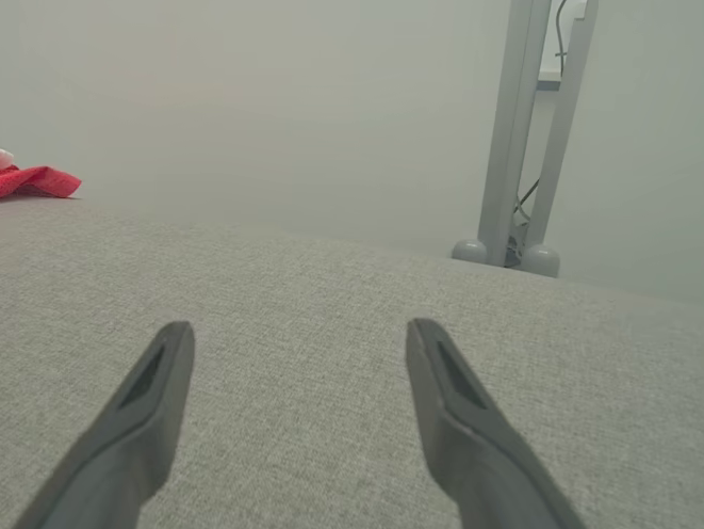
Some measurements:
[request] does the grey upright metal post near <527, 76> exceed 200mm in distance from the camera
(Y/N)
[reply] Y.
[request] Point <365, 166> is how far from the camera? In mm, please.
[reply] 612mm.
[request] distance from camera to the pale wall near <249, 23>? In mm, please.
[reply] 577mm.
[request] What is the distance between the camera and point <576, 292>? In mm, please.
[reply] 288mm.
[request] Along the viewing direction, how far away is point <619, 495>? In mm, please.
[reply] 164mm.
